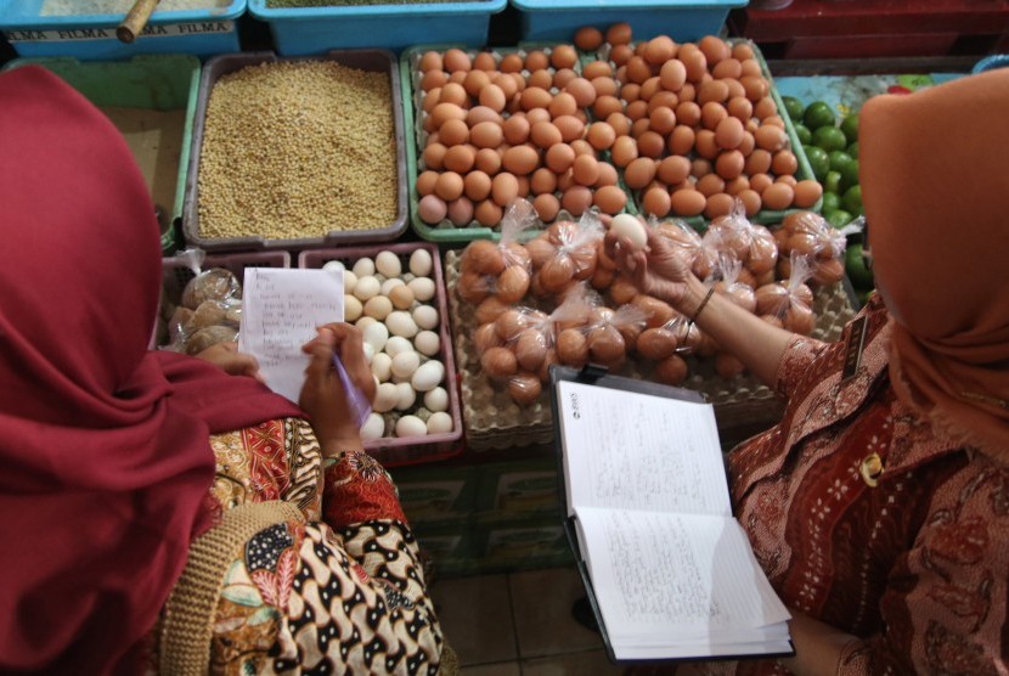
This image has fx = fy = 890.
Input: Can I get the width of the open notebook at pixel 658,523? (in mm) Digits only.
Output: 172
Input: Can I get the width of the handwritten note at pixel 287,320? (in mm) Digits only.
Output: 131
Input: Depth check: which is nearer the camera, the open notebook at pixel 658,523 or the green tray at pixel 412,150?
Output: open notebook
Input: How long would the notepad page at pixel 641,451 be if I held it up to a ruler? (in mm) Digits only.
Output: 195
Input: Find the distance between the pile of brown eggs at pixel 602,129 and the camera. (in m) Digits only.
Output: 1.362
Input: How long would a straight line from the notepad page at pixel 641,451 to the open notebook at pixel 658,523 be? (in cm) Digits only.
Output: 8.0
